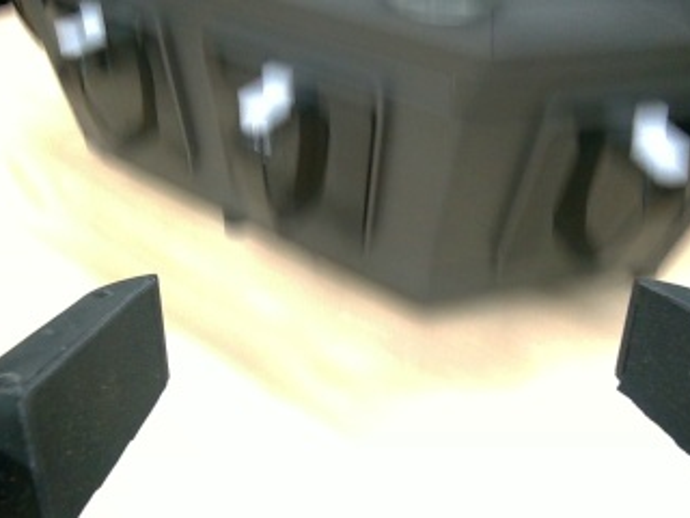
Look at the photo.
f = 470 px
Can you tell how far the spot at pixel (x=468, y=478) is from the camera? ~192 mm
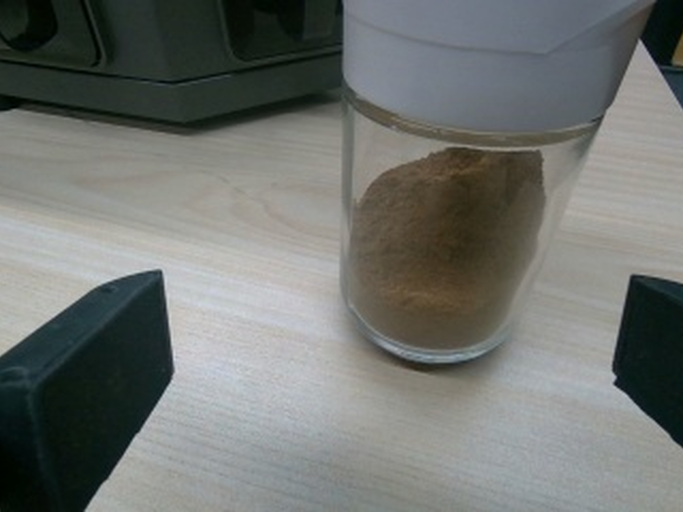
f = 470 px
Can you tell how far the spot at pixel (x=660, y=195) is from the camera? ~212 mm
